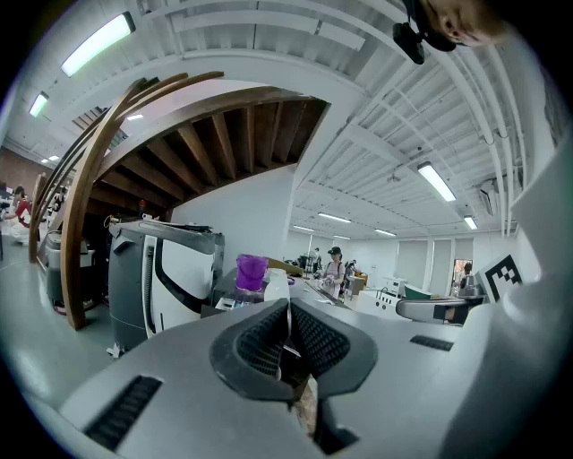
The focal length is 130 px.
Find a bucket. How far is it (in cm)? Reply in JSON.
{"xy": [252, 266], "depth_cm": 62.8}
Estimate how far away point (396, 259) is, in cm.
482.8
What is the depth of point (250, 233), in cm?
197.8
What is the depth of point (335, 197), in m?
3.120
